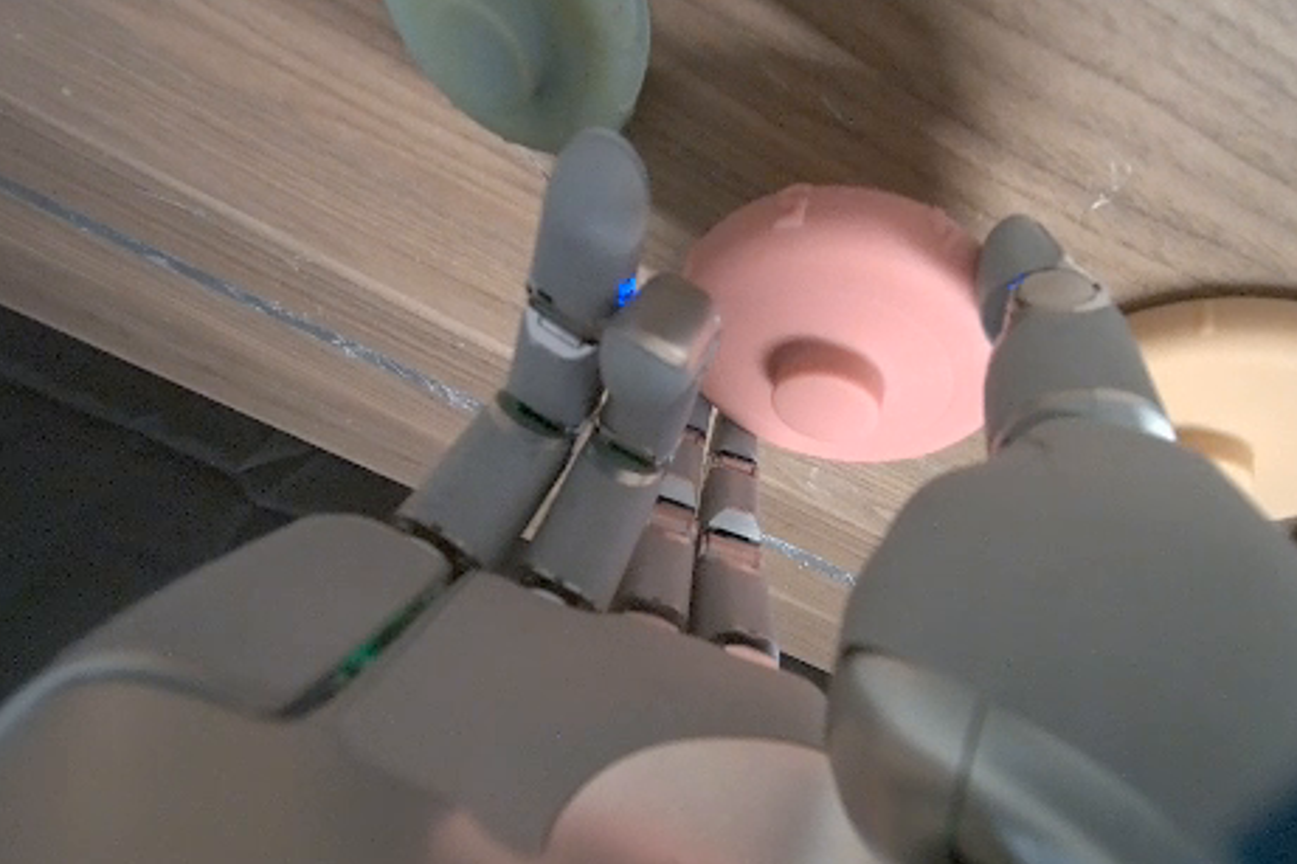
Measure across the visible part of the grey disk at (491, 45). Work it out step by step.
Real size ~ 5.9 cm
Endpoints: (403, 45), (648, 45)
Size in the image = 648 - 403 = 245 px
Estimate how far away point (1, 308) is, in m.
0.515
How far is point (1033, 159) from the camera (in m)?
0.145
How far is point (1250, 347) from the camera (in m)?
0.151
